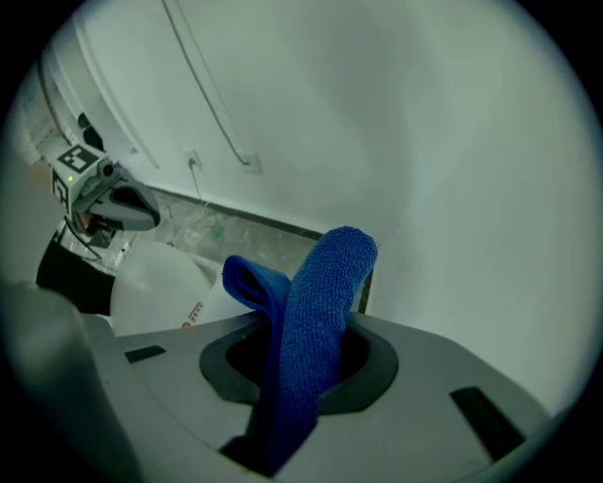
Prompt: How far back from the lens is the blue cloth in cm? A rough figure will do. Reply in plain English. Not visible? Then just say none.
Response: The z-distance from the camera to the blue cloth is 6 centimetres.

